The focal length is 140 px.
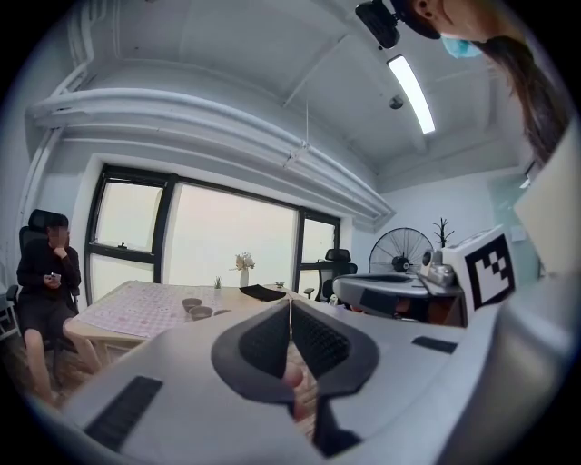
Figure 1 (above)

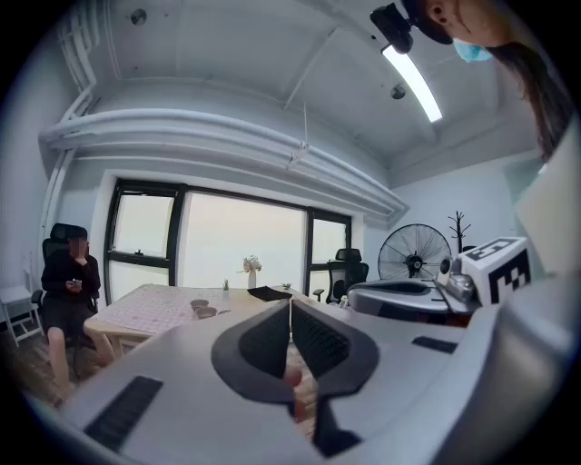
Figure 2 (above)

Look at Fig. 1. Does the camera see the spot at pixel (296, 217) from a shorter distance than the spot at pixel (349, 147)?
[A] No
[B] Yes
B
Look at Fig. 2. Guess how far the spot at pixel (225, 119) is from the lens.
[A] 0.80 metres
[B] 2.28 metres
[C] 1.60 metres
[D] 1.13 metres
A
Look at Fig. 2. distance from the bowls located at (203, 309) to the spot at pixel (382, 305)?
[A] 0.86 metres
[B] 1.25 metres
A
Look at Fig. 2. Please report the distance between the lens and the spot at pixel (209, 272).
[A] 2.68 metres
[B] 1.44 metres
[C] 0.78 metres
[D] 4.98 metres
B
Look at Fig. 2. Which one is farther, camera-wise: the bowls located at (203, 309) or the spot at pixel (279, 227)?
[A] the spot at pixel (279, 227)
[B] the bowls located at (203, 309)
A
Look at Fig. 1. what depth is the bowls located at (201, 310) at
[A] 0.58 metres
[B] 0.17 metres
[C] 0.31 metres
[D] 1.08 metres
A
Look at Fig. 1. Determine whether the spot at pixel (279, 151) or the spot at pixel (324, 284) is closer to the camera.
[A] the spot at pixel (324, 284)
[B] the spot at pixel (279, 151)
B
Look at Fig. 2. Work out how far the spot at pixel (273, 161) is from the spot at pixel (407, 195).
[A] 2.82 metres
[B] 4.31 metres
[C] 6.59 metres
A
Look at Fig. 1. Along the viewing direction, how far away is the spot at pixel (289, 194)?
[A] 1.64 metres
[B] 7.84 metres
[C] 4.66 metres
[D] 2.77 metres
A
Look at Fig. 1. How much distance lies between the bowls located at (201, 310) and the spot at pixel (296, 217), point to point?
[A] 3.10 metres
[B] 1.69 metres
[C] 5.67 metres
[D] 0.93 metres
B
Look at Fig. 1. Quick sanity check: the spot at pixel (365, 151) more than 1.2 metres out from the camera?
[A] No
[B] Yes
B
